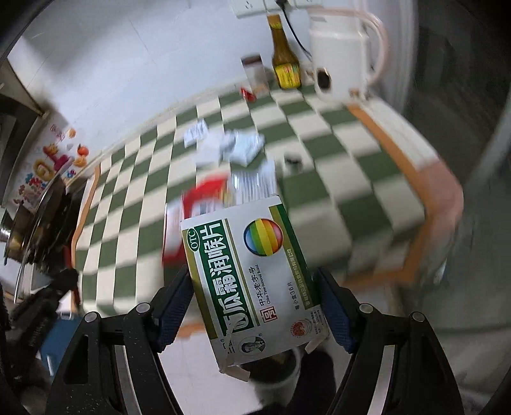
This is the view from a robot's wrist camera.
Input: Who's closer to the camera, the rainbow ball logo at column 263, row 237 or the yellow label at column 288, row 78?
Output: The rainbow ball logo.
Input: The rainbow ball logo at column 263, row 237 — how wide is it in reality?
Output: Approximately 2.3 cm.
